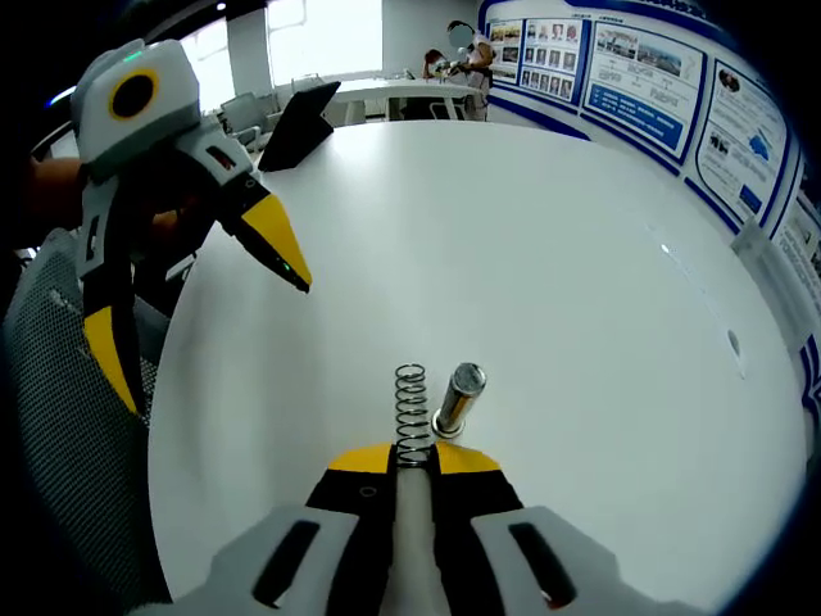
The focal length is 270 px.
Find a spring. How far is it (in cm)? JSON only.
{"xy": [412, 392], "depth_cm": 13.9}
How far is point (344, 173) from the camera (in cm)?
30.7
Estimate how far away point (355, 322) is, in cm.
16.7
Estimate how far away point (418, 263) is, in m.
0.200
